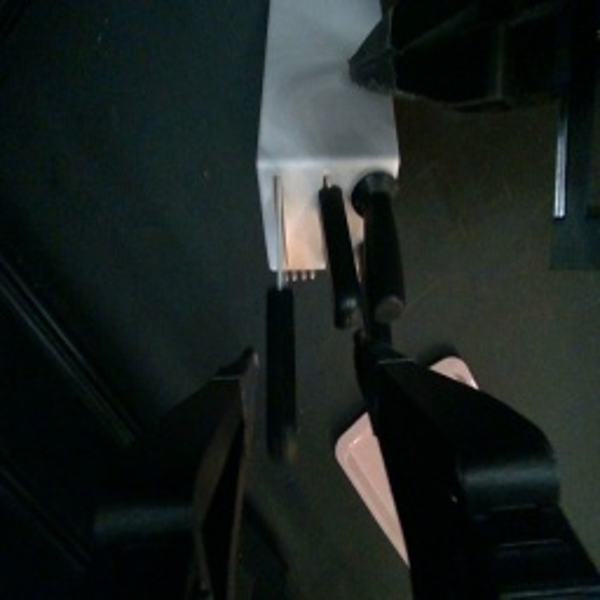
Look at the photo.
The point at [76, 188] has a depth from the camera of 31.4 cm.
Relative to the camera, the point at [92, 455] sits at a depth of 40.6 cm.
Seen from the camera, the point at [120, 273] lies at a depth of 33.8 cm.
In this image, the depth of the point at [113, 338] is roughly 36.2 cm.
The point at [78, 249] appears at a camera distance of 33.3 cm.
